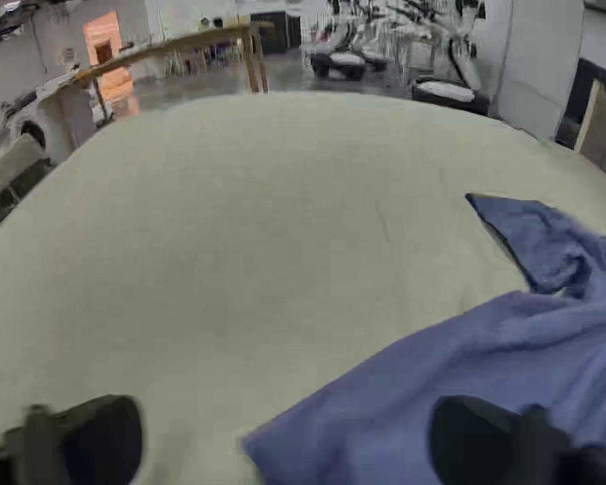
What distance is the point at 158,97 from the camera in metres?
3.577

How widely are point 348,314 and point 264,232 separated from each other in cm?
12.2

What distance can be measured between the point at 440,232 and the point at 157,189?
1.254ft

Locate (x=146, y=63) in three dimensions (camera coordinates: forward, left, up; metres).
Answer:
(4.591, 3.593, 4.425)

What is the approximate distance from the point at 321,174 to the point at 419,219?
0.143 meters

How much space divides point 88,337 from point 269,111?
595 mm

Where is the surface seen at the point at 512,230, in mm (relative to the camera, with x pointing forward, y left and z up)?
(260, -261, 22)

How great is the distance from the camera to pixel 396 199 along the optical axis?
0.308 m

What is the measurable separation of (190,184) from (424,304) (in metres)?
0.329

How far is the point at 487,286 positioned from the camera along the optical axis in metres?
0.210

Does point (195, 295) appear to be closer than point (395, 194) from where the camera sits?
Yes

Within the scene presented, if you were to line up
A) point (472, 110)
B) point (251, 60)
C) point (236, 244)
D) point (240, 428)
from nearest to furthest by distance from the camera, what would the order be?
point (240, 428) < point (236, 244) < point (251, 60) < point (472, 110)

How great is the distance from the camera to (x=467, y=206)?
11.94 inches

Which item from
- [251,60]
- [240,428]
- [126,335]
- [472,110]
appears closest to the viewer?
[240,428]

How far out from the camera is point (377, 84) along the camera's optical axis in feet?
10.012

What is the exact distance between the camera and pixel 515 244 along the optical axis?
246 millimetres

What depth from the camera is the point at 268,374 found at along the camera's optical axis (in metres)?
0.159

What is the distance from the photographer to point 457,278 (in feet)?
0.712

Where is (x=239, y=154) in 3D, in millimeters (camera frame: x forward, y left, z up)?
(410, 103, 147)

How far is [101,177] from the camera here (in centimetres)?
41.9

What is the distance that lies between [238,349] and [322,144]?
14.30 inches

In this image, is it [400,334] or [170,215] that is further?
[170,215]
